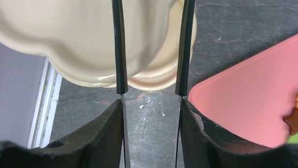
> Between the point at 52,127 and the cream tier at 44,15, which is nearer the lens?
cream tier at 44,15
> Need to know the nearer one: the point at 27,62 or the point at 297,126.
point at 297,126
> The point at 260,87 and the point at 118,6: which of them is farther from the lens?
point at 260,87
> Which is the more distant of the point at 1,108 and the point at 117,57?
point at 1,108
> Please give distance of the cream tier at 44,15 from the point at 27,62. (Unit: metres) Digits only.
0.316
